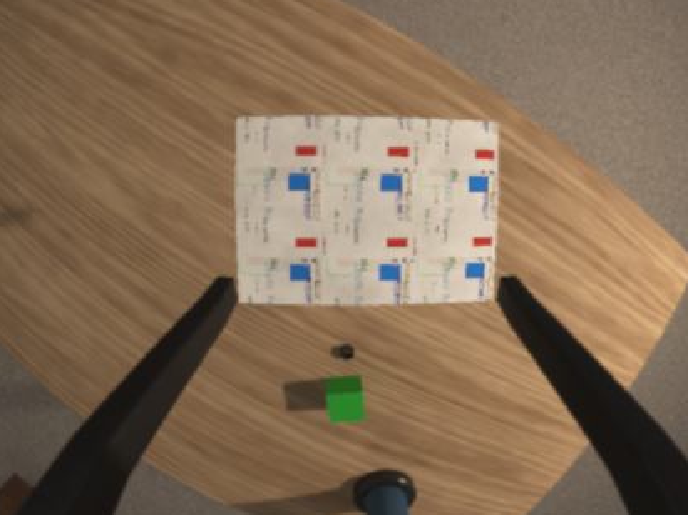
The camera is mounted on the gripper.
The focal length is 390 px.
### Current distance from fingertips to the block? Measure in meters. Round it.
0.31 m.

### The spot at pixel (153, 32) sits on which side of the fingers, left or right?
Left.

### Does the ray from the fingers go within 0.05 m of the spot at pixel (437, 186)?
No.

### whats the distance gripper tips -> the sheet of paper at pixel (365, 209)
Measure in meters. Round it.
0.28 m.

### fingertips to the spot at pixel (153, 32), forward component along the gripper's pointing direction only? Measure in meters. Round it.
0.32 m.

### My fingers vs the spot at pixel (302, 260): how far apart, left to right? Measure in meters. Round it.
0.07 m to the left.

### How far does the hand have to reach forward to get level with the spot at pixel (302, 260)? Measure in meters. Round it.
0.25 m.

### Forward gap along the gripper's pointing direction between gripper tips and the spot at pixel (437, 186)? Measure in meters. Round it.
0.28 m.

